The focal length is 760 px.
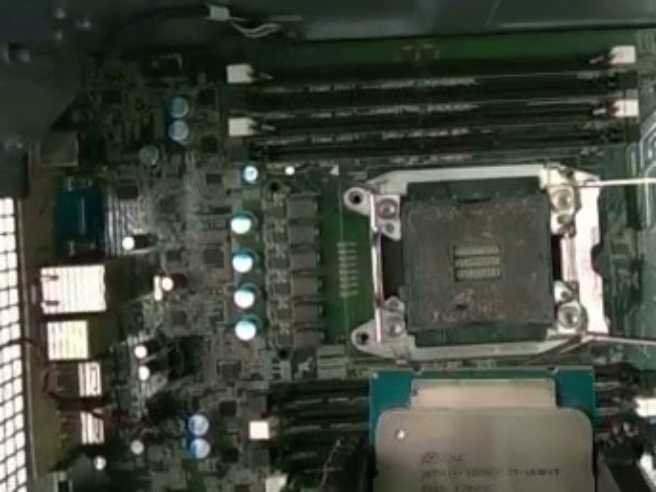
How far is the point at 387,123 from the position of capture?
0.988ft

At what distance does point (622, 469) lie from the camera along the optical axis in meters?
0.14

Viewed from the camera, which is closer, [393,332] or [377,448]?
[377,448]

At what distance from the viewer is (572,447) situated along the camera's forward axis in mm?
147

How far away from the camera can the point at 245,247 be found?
0.31 m

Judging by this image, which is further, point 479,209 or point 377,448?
point 479,209

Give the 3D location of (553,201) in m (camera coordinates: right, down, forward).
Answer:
(0.089, -0.017, 0.291)

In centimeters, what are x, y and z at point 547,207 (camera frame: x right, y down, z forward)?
(8.7, -1.5, 29.4)

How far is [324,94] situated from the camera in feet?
0.99

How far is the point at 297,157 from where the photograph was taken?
308 millimetres

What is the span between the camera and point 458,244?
300 millimetres

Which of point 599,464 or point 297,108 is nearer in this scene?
point 599,464

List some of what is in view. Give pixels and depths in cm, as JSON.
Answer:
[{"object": "motherboard", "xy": [155, 276], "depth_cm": 31.7}, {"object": "open CPU socket", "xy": [469, 259], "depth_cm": 30.0}]

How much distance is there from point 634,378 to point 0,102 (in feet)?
0.78

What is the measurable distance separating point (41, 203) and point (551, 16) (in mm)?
204

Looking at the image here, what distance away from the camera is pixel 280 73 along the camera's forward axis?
305mm

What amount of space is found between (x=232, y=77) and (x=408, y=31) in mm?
70

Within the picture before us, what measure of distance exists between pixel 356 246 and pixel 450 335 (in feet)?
0.17
